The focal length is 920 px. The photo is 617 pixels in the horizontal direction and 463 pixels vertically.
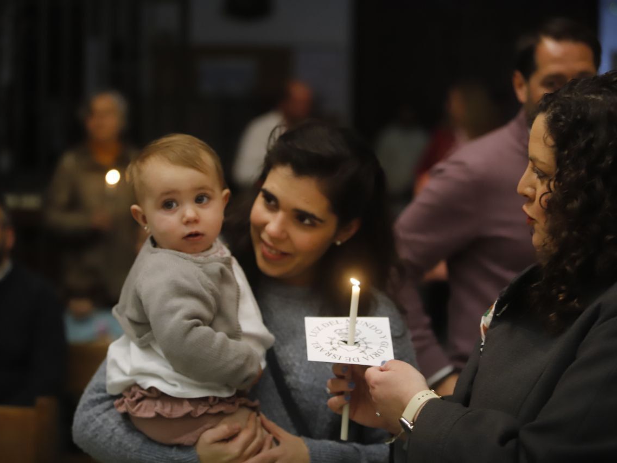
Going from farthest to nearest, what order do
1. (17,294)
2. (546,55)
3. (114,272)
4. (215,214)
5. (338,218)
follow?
(114,272) > (17,294) > (546,55) > (338,218) > (215,214)

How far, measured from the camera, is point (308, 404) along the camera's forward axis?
2443 mm

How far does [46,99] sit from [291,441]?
224 inches

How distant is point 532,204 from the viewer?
1861mm

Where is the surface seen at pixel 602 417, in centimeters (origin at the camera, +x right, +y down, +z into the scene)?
(50, 32, 156)

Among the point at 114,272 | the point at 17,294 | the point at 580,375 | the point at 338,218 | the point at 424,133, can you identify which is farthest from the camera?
the point at 424,133

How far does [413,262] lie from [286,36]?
5877 mm

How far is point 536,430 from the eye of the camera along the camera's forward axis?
163 cm

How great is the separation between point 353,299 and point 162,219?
50cm

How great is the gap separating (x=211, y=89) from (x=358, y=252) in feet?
19.9

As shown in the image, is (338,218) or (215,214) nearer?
(215,214)

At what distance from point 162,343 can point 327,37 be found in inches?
274

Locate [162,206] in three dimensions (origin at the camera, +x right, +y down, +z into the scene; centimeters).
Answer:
(-34, -6, 216)

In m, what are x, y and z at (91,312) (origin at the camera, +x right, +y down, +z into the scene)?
(-1.18, 0.44, 4.99)

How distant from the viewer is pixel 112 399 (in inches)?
93.0

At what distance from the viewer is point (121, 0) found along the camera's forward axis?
7.88 m

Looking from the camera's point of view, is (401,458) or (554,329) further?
(401,458)

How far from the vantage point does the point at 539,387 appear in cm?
172

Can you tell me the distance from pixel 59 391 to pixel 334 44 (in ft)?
18.1

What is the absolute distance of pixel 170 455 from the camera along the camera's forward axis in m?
2.21

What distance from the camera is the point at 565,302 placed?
1.75m

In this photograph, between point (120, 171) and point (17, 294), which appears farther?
point (17, 294)

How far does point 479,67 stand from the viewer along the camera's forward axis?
8.91 metres
